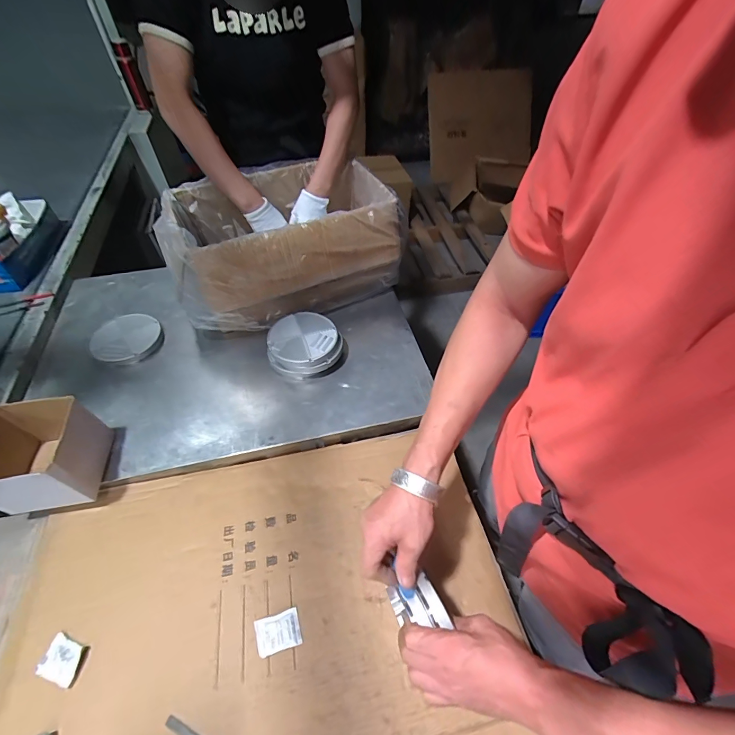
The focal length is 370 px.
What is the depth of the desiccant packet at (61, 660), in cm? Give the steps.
Opposite edges: (75, 640), (49, 682)
True size ≈ 6.5 cm
Size in the image = sqrt((75 - 49)^2 + (682 - 640)^2) = 49 px
Depth = focal length * true size / size in the image = 370 * 6.5 / 49 = 49.1 cm
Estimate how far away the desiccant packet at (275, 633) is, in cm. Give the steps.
Opposite edges: (256, 641), (300, 625)
True size ≈ 6.5 cm
Size in the image = sqrt((300 - 256)^2 + (641 - 625)^2) = 47 px
Depth = focal length * true size / size in the image = 370 * 6.5 / 47 = 51.2 cm
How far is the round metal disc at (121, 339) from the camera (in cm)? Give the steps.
Opposite edges: (90, 352), (162, 327)
True size ≈ 16.7 cm
Size in the image = sqrt((162 - 90)^2 + (352 - 327)^2) = 76 px
Depth = focal length * true size / size in the image = 370 * 16.7 / 76 = 81.3 cm
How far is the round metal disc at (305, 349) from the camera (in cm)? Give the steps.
Opposite edges: (266, 344), (344, 344)
True size ≈ 16.1 cm
Size in the image = 344 - 266 = 78 px
Depth = focal length * true size / size in the image = 370 * 16.1 / 78 = 76.4 cm
